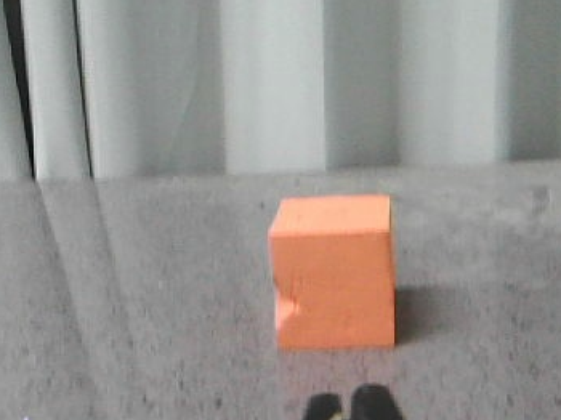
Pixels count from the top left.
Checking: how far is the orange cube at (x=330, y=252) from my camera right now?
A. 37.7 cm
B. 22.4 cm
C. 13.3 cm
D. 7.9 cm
A.
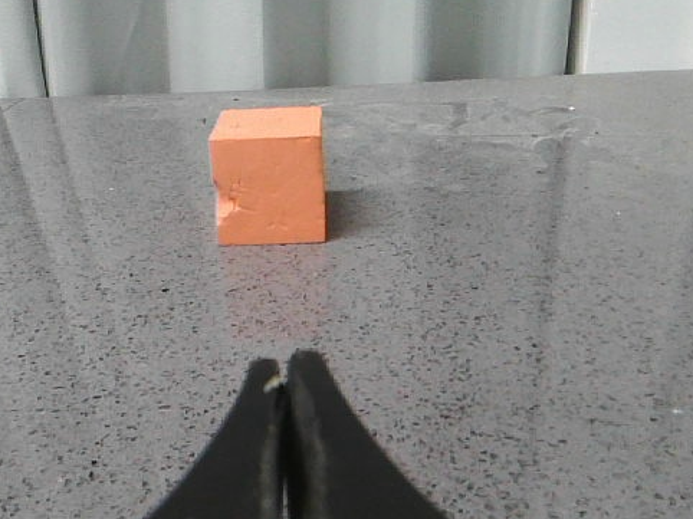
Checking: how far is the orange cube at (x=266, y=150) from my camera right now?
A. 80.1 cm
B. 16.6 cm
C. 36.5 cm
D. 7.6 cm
C.
